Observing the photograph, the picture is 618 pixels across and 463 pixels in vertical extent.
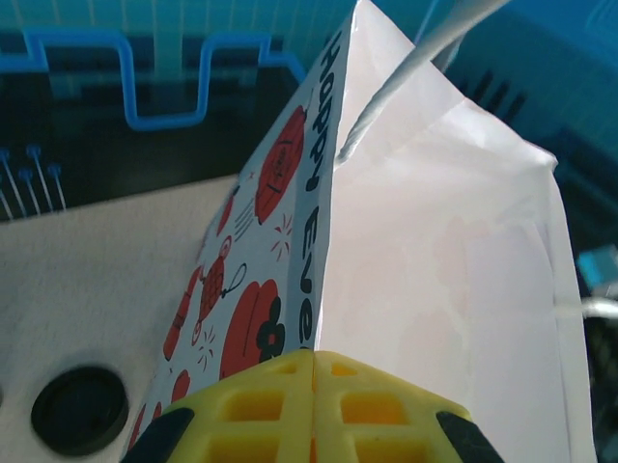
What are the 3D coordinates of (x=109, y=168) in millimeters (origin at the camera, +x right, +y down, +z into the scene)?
(-332, -104, 623)

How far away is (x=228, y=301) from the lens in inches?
5.54

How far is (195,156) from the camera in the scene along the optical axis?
2.321 feet

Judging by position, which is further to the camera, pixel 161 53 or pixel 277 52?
pixel 277 52

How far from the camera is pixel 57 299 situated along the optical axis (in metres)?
0.529

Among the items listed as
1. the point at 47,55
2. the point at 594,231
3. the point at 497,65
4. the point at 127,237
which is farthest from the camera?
the point at 497,65

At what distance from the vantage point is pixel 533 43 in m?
0.710

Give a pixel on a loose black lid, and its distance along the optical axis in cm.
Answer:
[80, 409], 42.1 cm

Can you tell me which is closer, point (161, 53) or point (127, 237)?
point (161, 53)

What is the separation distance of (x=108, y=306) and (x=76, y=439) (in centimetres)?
19.3

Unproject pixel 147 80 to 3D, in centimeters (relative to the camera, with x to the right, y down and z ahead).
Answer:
(-24.0, -22.3, 55.3)

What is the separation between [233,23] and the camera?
0.563 metres

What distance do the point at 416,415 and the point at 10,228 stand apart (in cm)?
71.2

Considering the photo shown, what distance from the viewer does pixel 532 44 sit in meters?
0.712

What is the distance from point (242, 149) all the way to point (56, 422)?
535 millimetres

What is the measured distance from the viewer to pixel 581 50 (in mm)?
653

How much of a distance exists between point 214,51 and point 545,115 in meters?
0.625

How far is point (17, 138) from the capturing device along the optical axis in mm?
511
